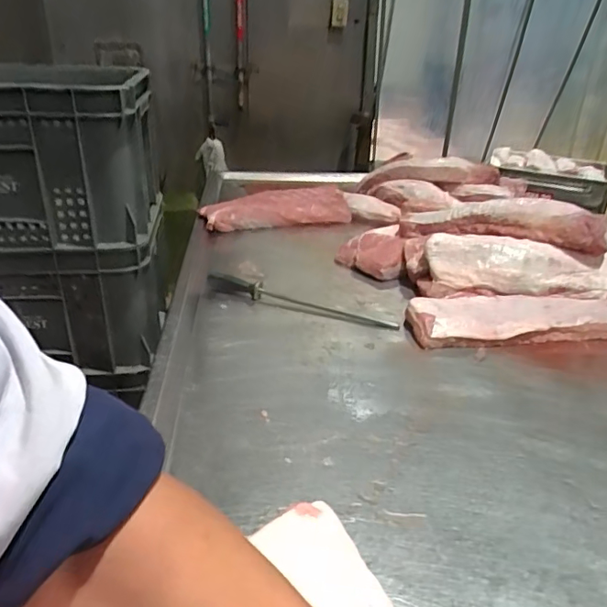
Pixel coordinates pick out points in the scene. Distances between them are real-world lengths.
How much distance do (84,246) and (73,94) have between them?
23.3 centimetres

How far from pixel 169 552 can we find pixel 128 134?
2.386ft

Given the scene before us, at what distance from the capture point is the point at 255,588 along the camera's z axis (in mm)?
284

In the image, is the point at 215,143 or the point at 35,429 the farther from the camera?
the point at 215,143

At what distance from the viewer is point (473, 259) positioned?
1110 mm

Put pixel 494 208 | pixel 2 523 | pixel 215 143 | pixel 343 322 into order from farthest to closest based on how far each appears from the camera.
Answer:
pixel 215 143, pixel 494 208, pixel 343 322, pixel 2 523

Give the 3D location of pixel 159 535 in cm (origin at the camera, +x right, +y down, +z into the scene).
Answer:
(-7.2, 11.6, 26.5)

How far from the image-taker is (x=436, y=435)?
0.77 meters

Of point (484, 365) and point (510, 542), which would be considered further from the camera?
point (484, 365)

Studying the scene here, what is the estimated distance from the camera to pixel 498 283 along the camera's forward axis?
110.2 cm

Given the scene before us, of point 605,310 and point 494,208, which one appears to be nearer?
point 605,310

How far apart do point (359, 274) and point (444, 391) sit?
0.46 metres

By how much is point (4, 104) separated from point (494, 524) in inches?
33.87

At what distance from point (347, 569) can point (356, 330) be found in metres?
0.58

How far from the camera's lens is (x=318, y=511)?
1.818 ft

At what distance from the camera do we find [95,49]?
7.329ft

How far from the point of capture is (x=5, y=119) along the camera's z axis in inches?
30.07

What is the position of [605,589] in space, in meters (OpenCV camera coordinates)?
(0.315, 0.298, 0.553)

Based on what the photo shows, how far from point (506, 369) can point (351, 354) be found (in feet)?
0.90

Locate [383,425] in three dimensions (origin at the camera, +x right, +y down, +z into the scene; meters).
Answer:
(0.118, 0.180, 0.781)

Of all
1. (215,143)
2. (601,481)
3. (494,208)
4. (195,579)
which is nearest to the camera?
(195,579)

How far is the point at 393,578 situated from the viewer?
1.812 feet

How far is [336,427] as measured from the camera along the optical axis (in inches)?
30.35
